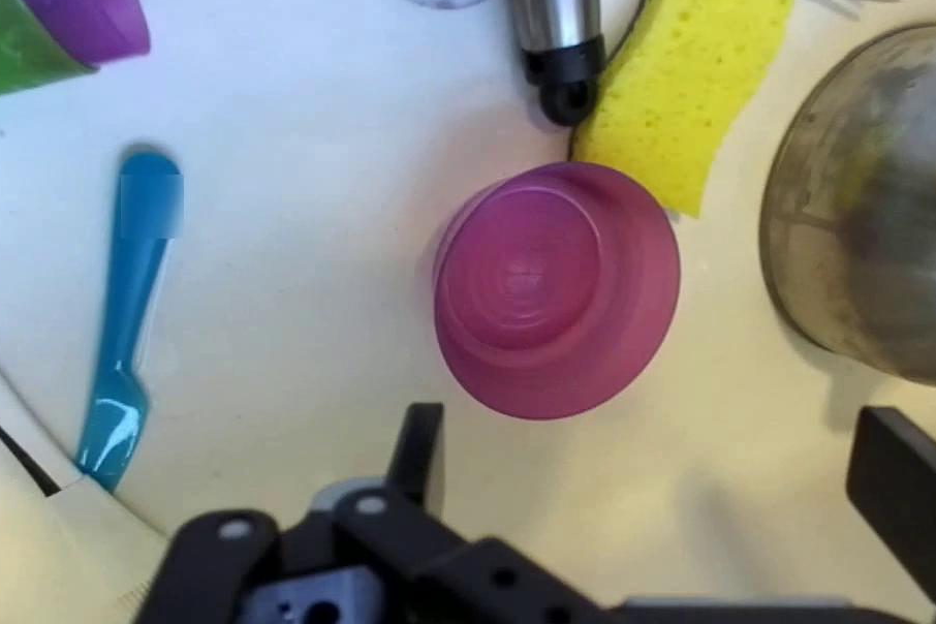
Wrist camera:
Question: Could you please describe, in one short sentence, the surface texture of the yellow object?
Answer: Its surface is dotted with small pores.

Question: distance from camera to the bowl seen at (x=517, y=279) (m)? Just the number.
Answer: 0.365

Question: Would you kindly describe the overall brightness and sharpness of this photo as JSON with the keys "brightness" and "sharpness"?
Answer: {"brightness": "well lit", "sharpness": "slightly soft"}

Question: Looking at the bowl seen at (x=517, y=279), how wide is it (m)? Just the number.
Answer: 0.113

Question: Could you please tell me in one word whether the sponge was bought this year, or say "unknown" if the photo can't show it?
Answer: Unknown

